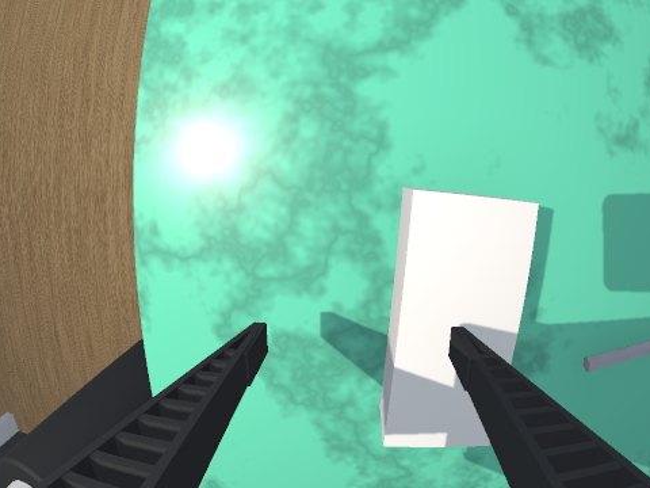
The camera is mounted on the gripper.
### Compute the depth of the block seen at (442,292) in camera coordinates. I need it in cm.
14

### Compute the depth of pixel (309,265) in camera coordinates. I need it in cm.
18

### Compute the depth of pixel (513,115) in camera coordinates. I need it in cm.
16

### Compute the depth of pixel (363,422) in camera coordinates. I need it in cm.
19

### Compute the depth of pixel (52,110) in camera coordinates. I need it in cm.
90

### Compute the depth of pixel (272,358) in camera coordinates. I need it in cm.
19

